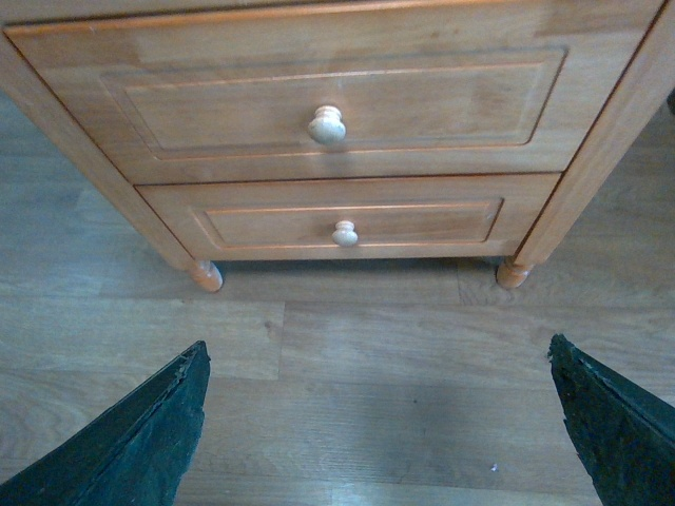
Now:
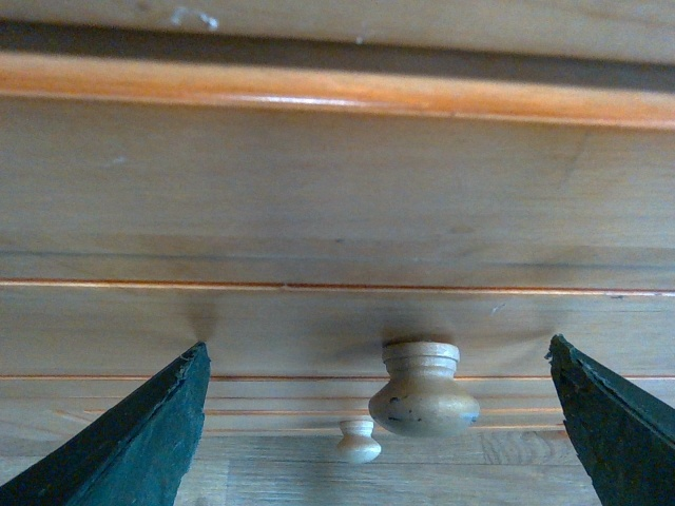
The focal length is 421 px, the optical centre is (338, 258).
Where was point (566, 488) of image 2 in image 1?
[520, 320]
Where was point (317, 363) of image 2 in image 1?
[295, 133]
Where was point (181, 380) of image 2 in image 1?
on the gripper
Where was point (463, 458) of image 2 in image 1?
[444, 300]
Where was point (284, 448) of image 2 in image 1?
[320, 294]
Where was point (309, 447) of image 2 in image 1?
[337, 293]
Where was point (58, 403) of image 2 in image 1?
[197, 187]
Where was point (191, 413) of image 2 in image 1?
on the gripper
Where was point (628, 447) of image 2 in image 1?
on the gripper
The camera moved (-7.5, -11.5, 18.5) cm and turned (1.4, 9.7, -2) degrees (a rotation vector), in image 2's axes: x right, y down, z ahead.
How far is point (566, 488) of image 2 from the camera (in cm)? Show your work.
Same point in image 1: (520, 320)
Lens distortion: small
With the camera's turn undone = (520, 320) rotated by (-1.4, -9.7, 2) degrees = (439, 332)
Disparity in y = 332 - 488 = -156 px
Pixels from centre = 332 - 258 = 74 px
Depth = (focal length · move down - pixels from centre · move ahead) / disparity = (421 · (-11.5) - 74 · 18.5) / (-156) = (-4841.5 - 1369) / (-156) = -6210.5 / (-156) = 39.8 cm
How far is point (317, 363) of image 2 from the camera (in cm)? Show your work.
Same point in image 1: (295, 133)
Lens distortion: small
With the camera's turn undone = (295, 133) rotated by (-1.4, -9.7, 2) degrees = (226, 138)
Disparity in y = 138 - 363 = -225 px
Pixels from centre = 138 - 258 = -120 px
Depth = (focal length · move down - pixels from centre · move ahead) / disparity = (421 · (-11.5) - (-120) · 18.5) / (-225) = (-4841.5 - (-2220)) / (-225) = -2621.5 / (-225) = 11.7 cm
